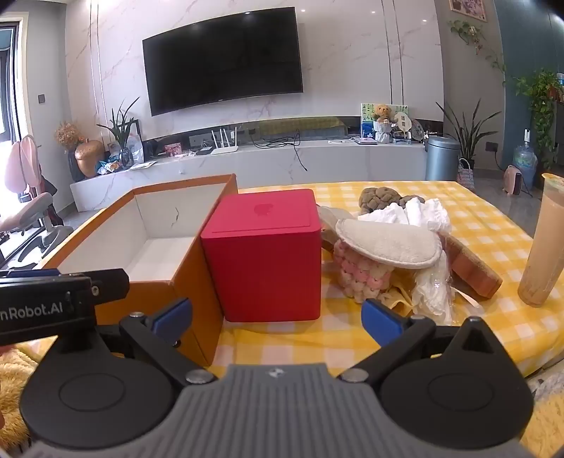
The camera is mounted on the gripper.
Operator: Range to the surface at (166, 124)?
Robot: 185 centimetres
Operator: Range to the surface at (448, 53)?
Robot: 139 centimetres
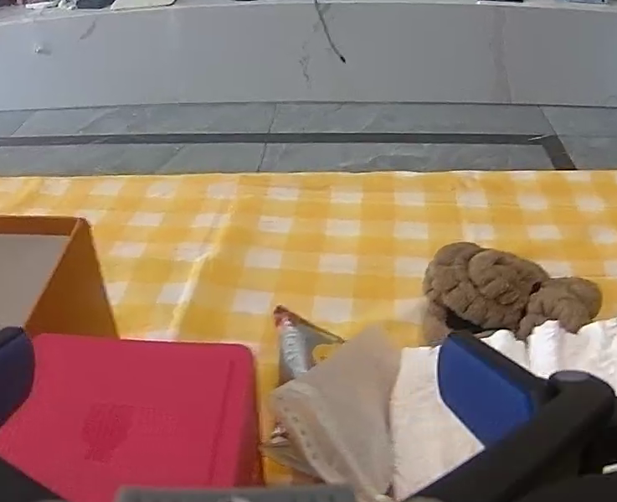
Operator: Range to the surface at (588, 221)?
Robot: 55 centimetres
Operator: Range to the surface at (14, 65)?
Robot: 170 centimetres
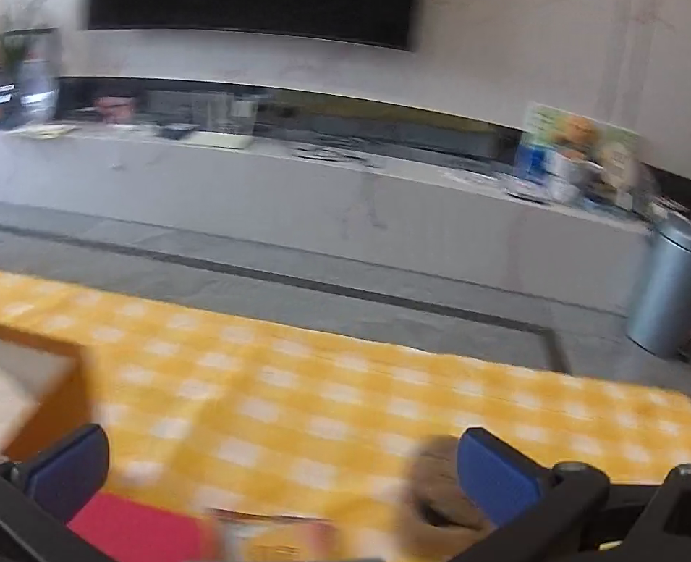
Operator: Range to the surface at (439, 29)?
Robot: 160 centimetres
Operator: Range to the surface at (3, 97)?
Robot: 168 centimetres
